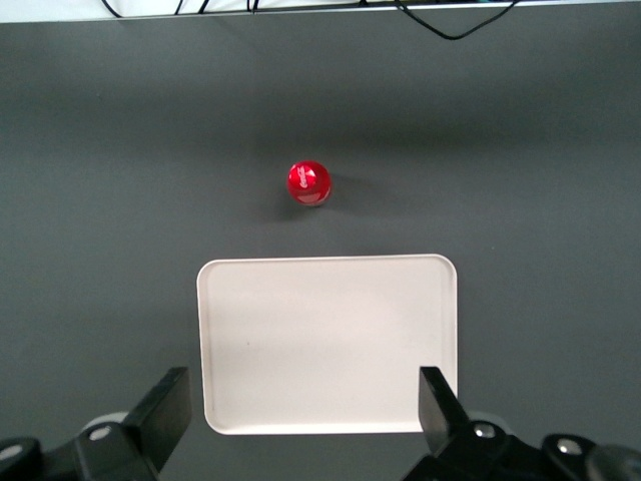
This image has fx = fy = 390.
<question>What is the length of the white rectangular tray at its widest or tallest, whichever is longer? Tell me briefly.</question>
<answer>About 37.4 cm, I think.</answer>
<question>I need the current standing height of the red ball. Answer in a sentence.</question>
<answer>It's 15.1 cm tall.</answer>
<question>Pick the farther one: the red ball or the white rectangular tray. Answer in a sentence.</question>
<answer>The farther one is the white rectangular tray.</answer>
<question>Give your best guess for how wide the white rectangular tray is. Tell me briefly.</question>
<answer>Somewhere near 26.1 cm.</answer>
